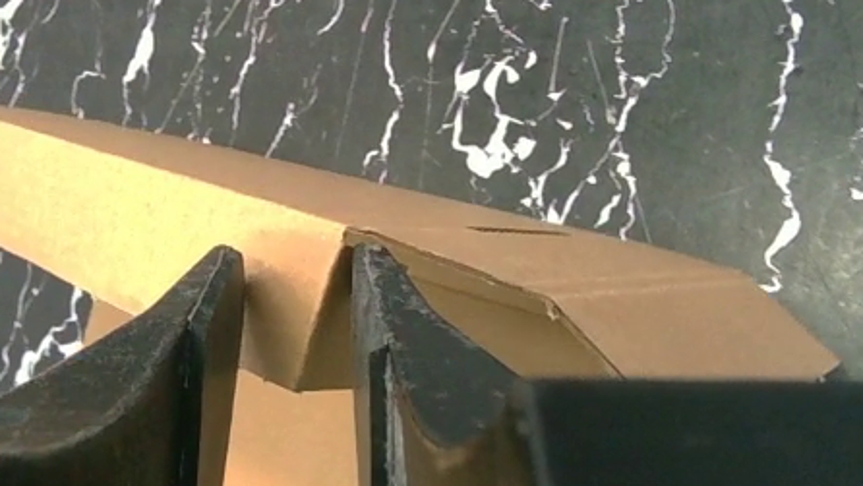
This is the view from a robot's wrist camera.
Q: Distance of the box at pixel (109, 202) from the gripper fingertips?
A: 5.5 centimeters
